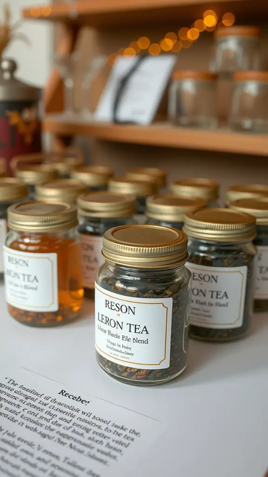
Question: Length of the jar with orange liquid at column 43, row 263? Give it in inches.
Answer: 3.8 inches

Question: Tell me if the glass jar at column 142, row 303 would slide into a 6 inches opening without touching the sides. Yes or no?
Answer: yes

Question: Can you estimate how wide the jar with orange liquid at column 43, row 263 actually is? Give it in inches.
Answer: 2.4 inches

Question: how big is the brown herbal tea in jar at column 220, row 273 lengthwise
Give it in inches.
Answer: 4.0 inches

Question: From where this photo was taken, how far away is the glass jar at column 142, row 303? Give it in inches.
Answer: 19.3 inches

